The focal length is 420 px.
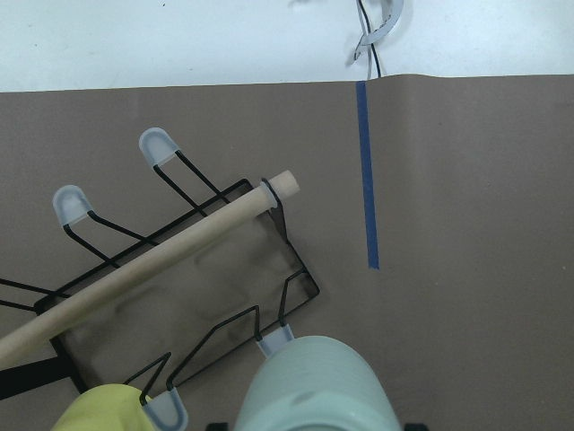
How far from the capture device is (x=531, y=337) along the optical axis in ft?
1.284

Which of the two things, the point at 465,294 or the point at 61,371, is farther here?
the point at 465,294

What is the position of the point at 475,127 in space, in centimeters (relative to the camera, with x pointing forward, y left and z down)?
(42.9, -19.4, -9.3)

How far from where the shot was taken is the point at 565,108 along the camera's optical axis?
0.432 metres

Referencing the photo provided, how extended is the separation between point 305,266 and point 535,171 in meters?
0.252

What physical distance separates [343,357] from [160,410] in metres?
0.127

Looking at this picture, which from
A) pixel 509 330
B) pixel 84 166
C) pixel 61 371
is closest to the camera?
pixel 61 371

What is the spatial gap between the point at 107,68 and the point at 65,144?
0.491 ft

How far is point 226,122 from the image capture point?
0.431 metres

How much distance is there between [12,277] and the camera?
0.398 meters

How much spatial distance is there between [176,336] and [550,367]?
1.147 feet

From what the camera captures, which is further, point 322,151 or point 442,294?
point 322,151

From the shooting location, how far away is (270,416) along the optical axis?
0.412 feet

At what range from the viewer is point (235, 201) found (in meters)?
0.244

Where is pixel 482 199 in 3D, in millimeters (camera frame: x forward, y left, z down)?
(415, -195, -18)

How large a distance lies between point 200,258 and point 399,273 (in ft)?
0.632

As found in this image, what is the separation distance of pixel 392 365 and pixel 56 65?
1.735 feet

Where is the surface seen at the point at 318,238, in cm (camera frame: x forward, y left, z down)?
(40.9, -3.1, 2.0)

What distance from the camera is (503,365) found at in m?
0.387

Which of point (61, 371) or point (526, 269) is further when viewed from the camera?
point (526, 269)

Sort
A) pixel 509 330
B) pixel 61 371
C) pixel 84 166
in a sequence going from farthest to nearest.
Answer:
pixel 84 166 > pixel 509 330 > pixel 61 371

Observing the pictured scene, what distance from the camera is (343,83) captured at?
0.438m

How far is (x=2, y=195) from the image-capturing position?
1.362 ft
